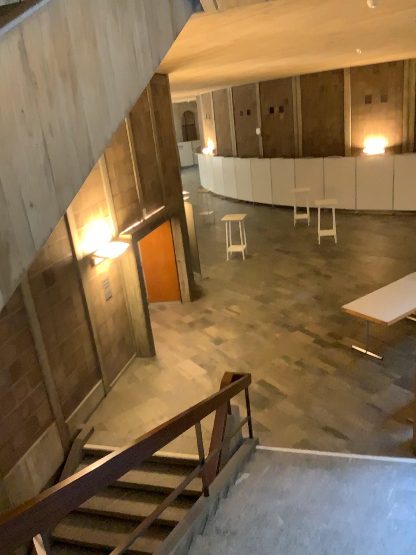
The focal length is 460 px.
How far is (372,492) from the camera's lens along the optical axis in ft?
13.0

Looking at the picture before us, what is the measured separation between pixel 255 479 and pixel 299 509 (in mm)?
621

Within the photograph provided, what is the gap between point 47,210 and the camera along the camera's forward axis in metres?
2.07

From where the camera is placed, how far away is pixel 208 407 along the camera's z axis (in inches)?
130

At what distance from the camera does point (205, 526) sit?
11.0 feet

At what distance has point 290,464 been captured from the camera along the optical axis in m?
4.54

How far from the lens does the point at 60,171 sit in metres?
2.15

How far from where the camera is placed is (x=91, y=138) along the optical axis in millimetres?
2438

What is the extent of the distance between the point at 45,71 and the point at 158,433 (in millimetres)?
1977

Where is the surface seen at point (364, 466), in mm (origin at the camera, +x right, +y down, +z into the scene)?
(1483, 1838, 4375)

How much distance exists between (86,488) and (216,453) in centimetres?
237

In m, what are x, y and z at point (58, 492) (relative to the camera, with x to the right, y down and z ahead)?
(-0.57, 0.85, 1.79)

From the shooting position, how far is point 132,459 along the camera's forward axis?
2.36 metres

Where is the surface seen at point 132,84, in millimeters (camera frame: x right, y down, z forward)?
(-468, -1168, 2895)

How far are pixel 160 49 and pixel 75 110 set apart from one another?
4.78ft

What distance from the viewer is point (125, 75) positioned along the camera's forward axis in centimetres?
282

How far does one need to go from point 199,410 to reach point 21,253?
182 centimetres
